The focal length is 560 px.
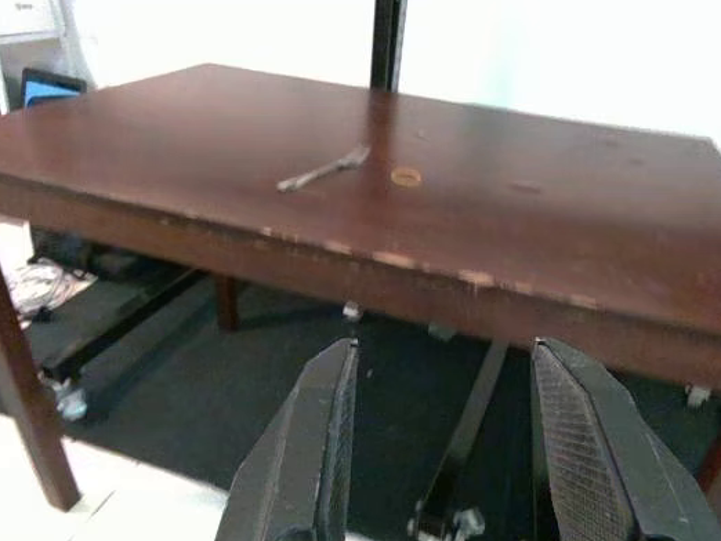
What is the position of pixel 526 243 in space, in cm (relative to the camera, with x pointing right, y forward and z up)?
(16.4, 54.5, 2.6)

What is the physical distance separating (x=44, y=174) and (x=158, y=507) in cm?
63.8

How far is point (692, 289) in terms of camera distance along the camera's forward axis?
0.488m

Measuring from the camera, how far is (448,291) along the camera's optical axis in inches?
20.25

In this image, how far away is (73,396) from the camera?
1125mm

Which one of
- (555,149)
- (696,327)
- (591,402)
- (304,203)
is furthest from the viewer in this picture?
(555,149)

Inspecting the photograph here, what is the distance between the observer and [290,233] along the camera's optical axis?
54.5 cm

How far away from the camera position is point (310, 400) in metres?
0.085

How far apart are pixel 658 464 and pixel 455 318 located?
1.499 feet

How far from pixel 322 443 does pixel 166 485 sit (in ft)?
3.570

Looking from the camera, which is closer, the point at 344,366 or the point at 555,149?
the point at 344,366

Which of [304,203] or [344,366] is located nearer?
[344,366]

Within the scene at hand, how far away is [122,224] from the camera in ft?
2.052

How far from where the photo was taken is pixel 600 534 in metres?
0.074

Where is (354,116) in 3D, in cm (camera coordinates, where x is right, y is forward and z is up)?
(-0.9, 87.9, 23.9)

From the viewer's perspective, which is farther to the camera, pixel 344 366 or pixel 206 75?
pixel 206 75

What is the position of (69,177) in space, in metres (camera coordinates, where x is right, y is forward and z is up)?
(-0.323, 0.639, 0.103)

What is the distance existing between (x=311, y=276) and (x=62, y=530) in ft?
2.454

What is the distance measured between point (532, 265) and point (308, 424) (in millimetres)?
462

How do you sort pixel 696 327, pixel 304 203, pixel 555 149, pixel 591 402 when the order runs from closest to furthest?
pixel 591 402 → pixel 696 327 → pixel 304 203 → pixel 555 149

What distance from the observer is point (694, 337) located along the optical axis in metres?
0.463

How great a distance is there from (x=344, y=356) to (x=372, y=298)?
0.448 m

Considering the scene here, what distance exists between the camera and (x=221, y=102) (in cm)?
90.6
